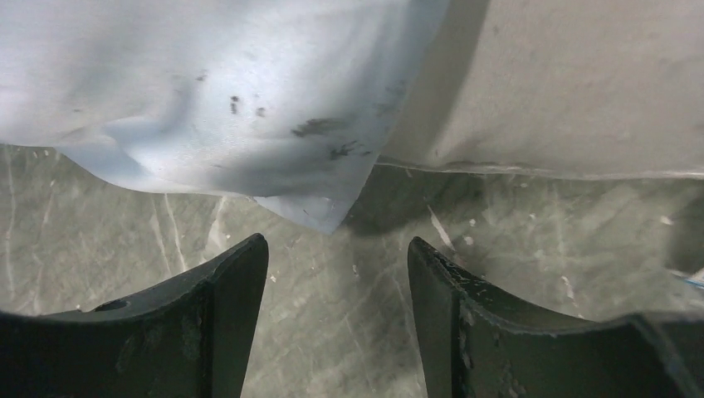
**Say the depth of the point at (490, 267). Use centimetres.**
17.1 centimetres

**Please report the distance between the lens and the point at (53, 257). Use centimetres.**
23.9 centimetres

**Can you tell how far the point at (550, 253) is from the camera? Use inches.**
6.5 inches

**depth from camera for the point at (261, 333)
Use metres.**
0.201 metres

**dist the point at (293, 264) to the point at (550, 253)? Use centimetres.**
12.8 centimetres

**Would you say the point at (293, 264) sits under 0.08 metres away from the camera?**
no

